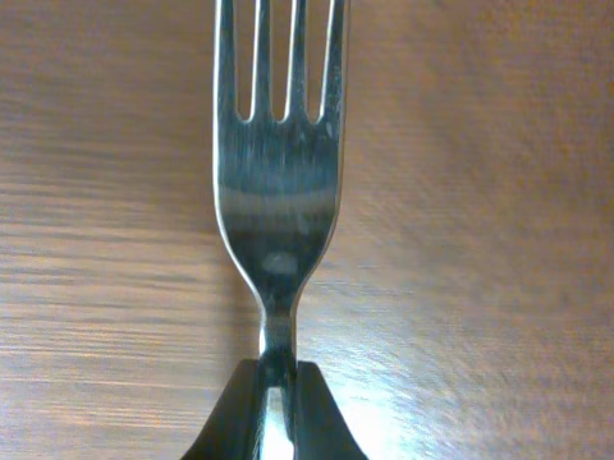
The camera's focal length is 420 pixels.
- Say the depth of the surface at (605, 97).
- 5.0 inches
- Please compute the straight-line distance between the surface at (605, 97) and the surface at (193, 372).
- 5.9 inches
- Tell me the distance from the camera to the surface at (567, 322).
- 5.5 inches
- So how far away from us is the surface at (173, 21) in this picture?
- 4.4 inches
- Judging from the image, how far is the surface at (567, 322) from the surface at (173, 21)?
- 6.0 inches
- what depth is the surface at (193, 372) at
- 5.1 inches
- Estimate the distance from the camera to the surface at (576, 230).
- 5.3 inches
